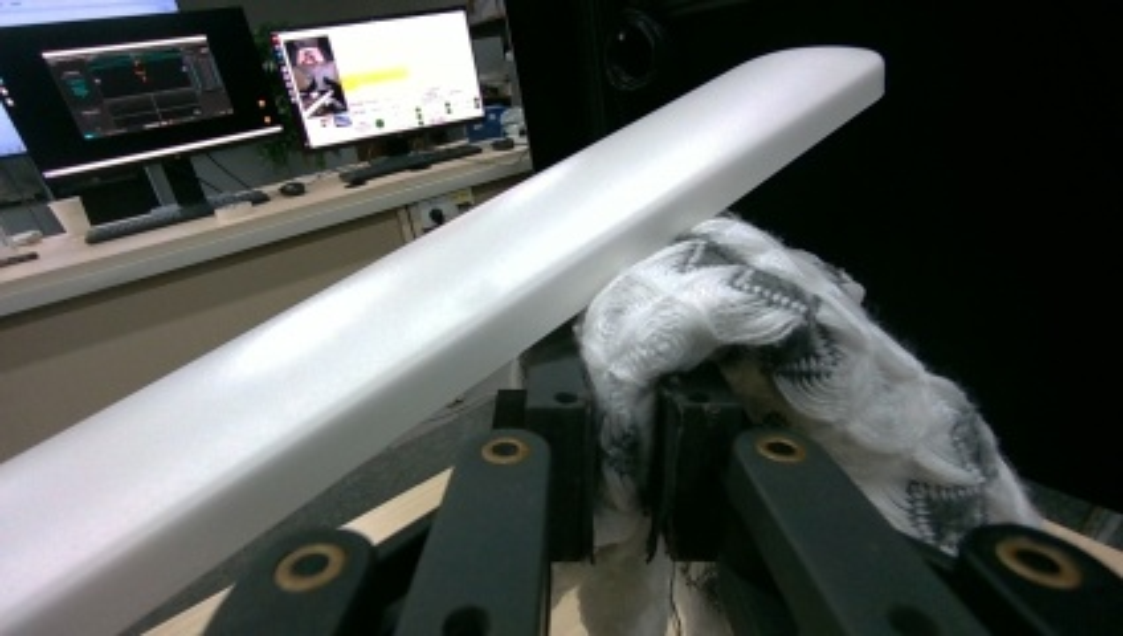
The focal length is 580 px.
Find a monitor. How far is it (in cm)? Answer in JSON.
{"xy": [380, 75], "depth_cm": 181.2}
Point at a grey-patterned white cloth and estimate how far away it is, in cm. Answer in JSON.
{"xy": [732, 298], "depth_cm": 8.2}
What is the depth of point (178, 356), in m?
1.410
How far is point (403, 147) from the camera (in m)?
1.949
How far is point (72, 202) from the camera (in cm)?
158.0
